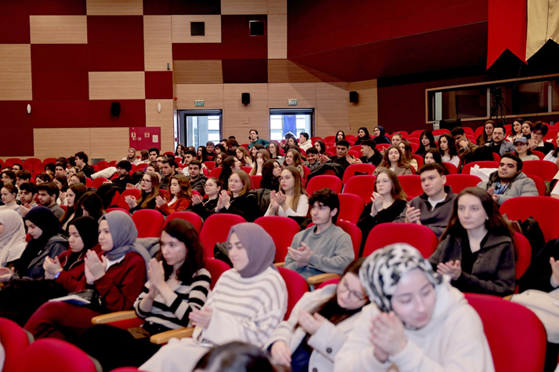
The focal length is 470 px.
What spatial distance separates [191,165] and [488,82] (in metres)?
7.13

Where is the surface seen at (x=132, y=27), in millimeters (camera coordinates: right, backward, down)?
(-3534, -11217, -3806)

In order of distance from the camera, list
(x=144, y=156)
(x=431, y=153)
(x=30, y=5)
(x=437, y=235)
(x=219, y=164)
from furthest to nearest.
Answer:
(x=30, y=5)
(x=144, y=156)
(x=219, y=164)
(x=431, y=153)
(x=437, y=235)

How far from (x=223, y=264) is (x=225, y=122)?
9778 millimetres

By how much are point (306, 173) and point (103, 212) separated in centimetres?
264

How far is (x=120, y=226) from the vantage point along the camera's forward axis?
2469 millimetres

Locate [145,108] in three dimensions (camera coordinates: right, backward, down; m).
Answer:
(-3.30, -11.51, -1.90)

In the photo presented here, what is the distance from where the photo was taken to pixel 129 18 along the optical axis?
11.2 m

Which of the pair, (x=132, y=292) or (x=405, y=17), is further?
(x=405, y=17)

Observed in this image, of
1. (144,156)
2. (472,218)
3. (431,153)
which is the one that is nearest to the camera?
(472,218)

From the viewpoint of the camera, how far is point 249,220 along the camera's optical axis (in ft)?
13.0

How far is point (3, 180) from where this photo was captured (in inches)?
245

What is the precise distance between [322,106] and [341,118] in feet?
1.94

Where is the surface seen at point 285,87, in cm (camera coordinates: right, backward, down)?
(16, -1194, -251)

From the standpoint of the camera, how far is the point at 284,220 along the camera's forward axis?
308cm

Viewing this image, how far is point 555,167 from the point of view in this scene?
14.4ft

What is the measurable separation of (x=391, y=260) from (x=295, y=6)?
10916 millimetres

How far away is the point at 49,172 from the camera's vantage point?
7392 millimetres

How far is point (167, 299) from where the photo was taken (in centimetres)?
210

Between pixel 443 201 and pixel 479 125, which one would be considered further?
pixel 479 125

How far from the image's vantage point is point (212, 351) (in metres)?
0.83

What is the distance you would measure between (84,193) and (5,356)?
255 cm
